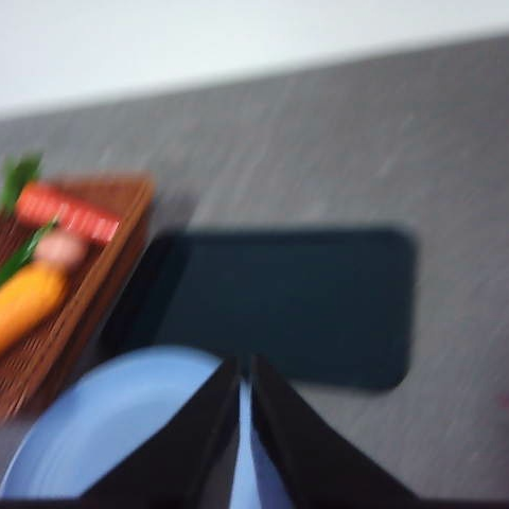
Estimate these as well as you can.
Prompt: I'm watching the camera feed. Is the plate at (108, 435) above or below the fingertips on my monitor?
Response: below

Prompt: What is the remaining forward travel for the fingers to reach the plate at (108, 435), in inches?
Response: 7.7 in

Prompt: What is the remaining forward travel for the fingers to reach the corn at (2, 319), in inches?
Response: 11.3 in

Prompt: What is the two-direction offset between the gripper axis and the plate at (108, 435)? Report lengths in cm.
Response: left by 10.6 cm, down by 19.7 cm

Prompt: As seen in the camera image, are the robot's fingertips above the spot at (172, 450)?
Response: yes

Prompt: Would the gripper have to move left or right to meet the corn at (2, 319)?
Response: left

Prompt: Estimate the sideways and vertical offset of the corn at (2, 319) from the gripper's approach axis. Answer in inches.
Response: left by 8.7 in, down by 5.7 in

